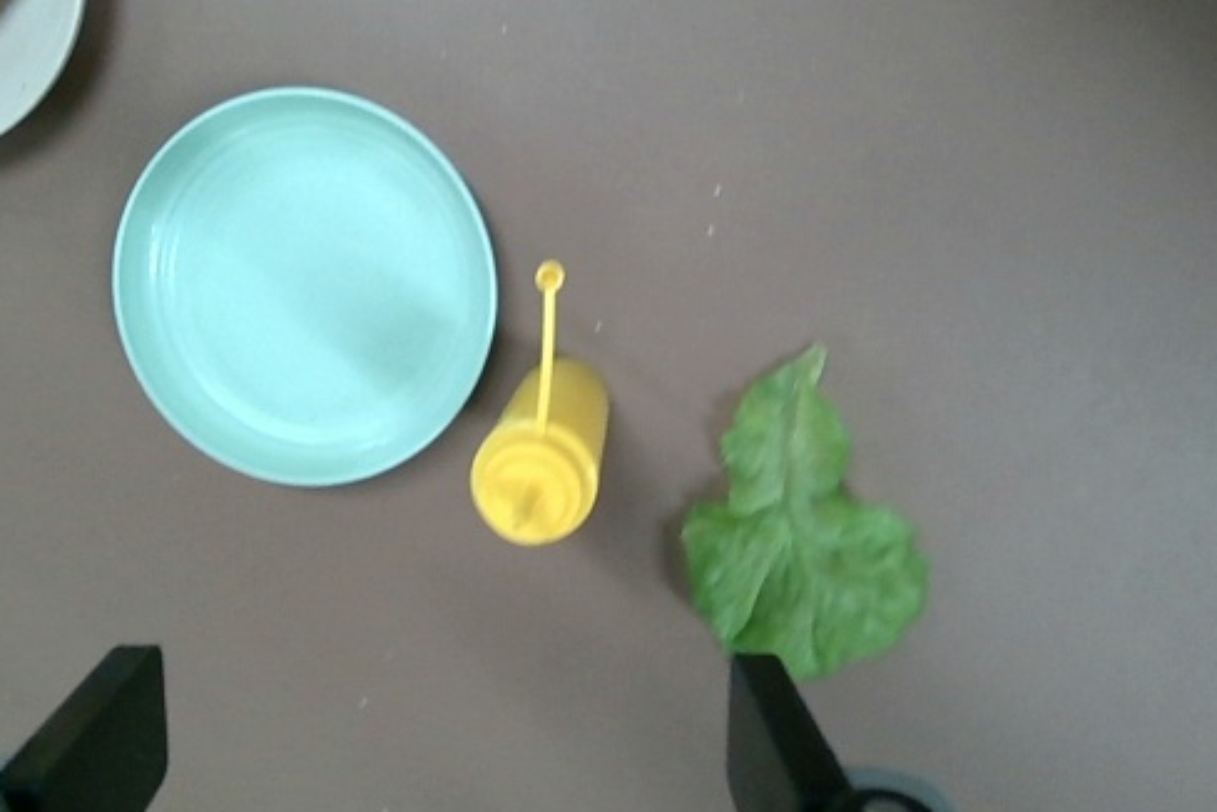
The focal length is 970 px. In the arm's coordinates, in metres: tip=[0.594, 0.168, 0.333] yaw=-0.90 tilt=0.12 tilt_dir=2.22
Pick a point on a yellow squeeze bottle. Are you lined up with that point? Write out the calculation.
Yellow squeeze bottle: pixel (538, 467)
Going straight down, the gripper lands at: (549, 419)
Error right in the picture ~ -0.002 m
Error up in the picture ~ -0.014 m
Picture right, in the arm's axes = (cos(yaw), sin(yaw)) = (cos(-0.90), sin(-0.90)) = (0.622, -0.783)
Picture up, in the arm's axes = (-sin(yaw), cos(yaw)) = (0.783, 0.622)
Move = error right * picture right + error up * picture up = -0.002 * (0.622, -0.783) + (-0.014) * (0.783, 0.622) = (-0.012, -0.007) m
New position = tip + move = (0.594, 0.168) + (-0.012, -0.007) = (0.582, 0.161) m
Distance to move = sqrt((-0.012)**2 + (-0.007)**2) = 0.014 m
Lined up (within 0.02 m)? 0.014 < 0.02, so yes
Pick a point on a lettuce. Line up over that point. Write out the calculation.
Lettuce: pixel (807, 574)
Going straight down, the gripper lands at: (549, 419)
Error right in the picture ~ 0.121 m
Error up in the picture ~ -0.105 m
Picture right, in the arm's axes = (cos(yaw), sin(yaw)) = (cos(-0.90), sin(-0.90)) = (0.622, -0.783)
Picture up, in the arm's axes = (-sin(yaw), cos(yaw)) = (0.783, 0.622)
Move = error right * picture right + error up * picture up = 0.121 * (0.622, -0.783) + (-0.105) * (0.783, 0.622) = (-0.007, -0.160) m
New position = tip + move = (0.594, 0.168) + (-0.007, -0.160) = (0.587, 0.008) m
Distance to move = sqrt((-0.007)**2 + (-0.160)**2) = 0.160 m
Lined up already (within 0.02 m)? 0.160 >= 0.02, so no
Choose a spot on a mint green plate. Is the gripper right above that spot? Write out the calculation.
Mint green plate: pixel (304, 267)
Going straight down, the gripper lands at: (549, 419)
Error right in the picture ~ -0.135 m
Error up in the picture ~ 0.051 m
Picture right, in the arm's axes = (cos(yaw), sin(yaw)) = (cos(-0.90), sin(-0.90)) = (0.622, -0.783)
Picture up, in the arm's axes = (-sin(yaw), cos(yaw)) = (0.783, 0.622)
Move = error right * picture right + error up * picture up = -0.135 * (0.622, -0.783) + 0.051 * (0.783, 0.622) = (-0.044, 0.137) m
New position = tip + move = (0.594, 0.168) + (-0.044, 0.137) = (0.550, 0.305) m
Distance to move = sqrt((-0.044)**2 + 0.137**2) = 0.144 m
Lined up (within 0.02 m)? 0.144 >= 0.02, so no
